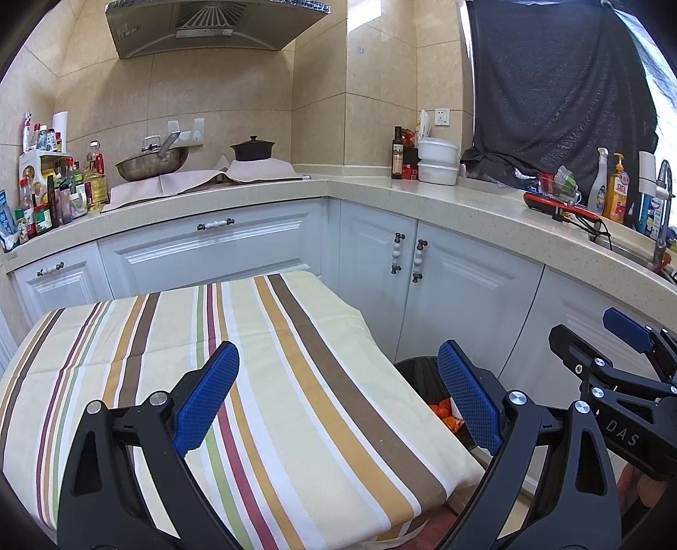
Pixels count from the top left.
Depth ordering question: the spot at pixel 347,213 in front of the spot at pixel 129,282 relative to the camera?
[A] Yes
[B] No
B
Depth ordering question: the spot at pixel 376,94 in front of the spot at pixel 362,372 relative to the camera?
[A] No
[B] Yes
A
Depth ordering question: the spot at pixel 504,314 in front of the spot at pixel 507,166 relative to the camera?
[A] Yes
[B] No
A
Tell me how far into the scene the spot at pixel 266,489 sits, measured from the camera.
[A] 17 cm
[B] 5 cm
[C] 2 cm
[D] 9 cm
A
What distance is there between the spot at pixel 129,282 and the spot at pixel 376,94?
[A] 533 cm
[B] 118 cm
[C] 1135 cm
[D] 250 cm
B
